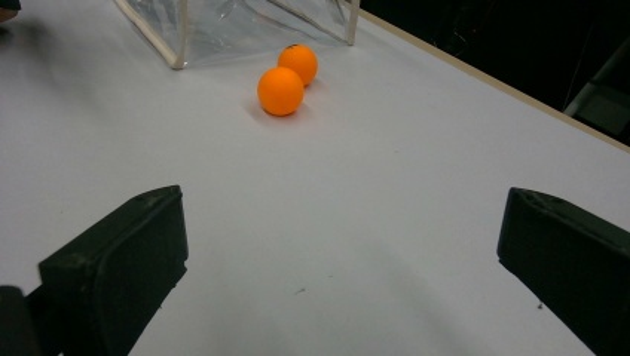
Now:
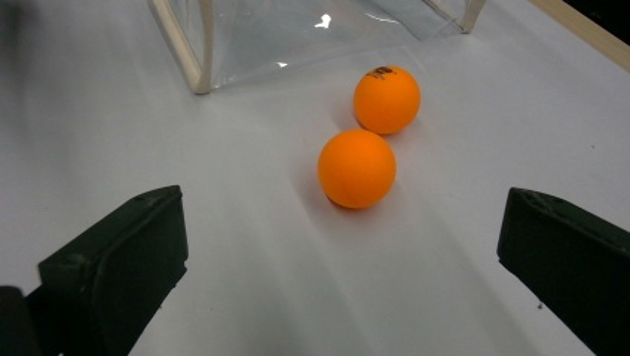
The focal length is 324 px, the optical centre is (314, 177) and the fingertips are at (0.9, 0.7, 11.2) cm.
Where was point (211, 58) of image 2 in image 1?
[184, 44]
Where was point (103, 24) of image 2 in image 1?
[99, 36]
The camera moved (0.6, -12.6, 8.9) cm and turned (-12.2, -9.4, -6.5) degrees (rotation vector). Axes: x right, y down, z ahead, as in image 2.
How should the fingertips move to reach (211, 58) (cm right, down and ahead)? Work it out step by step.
In image 1: (184, 44)
Lens distortion: small
Corrected for the turn = (184, 44) rotated by (12.2, 9.4, 6.5) degrees = (251, -49)
Shift in y = -49 - 58 = -107 px
Pixels from centre = -49 - 177 = -226 px
Depth = (focal length * move down - pixels from centre * move ahead) / shift = (324 * (-12.6) - (-226) * 8.9) / (-107) = (-4082.4 - (-2011.4)) / (-107) = -2071 / (-107) = 19.4 cm
Right of the camera = (x - centre x) * depth / focal length = (211 - 314) * 19.4 / 324 = -6.2 cm
Down from the camera = (y - centre y) * depth / focal length = (58 - 177) * 19.4 / 324 = -7.1 cm
From the fingertips = (right, down, depth) - fingertips = (-6.2, -7.1, 19.4) - (0.9, 0.7, 11.2) = (-7.1, -7.8, 8.2) cm
Between the fingers? no
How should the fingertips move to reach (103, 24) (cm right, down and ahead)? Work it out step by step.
In image 1: (99, 36)
Lens distortion: small
Corrected for the turn = (99, 36) rotated by (12.2, 9.4, 6.5) degrees = (168, -60)
Shift in y = -60 - 24 = -84 px
Pixels from centre = -60 - 177 = -237 px
Depth = (focal length * move down - pixels from centre * move ahead) / shift = (324 * (-12.6) - (-237) * 8.9) / (-84) = (-4082.4 - (-2109.3)) / (-84) = -1973.1 / (-84) = 23.5 cm
Right of the camera: about -15.5 cm
Down from the camera: about -11.2 cm
From the fingertips = (right, down, depth) - fingertips = (-15.5, -11.2, 23.5) - (0.9, 0.7, 11.2) = (-16.4, -11.9, 12.3) cm
Between the fingers? no
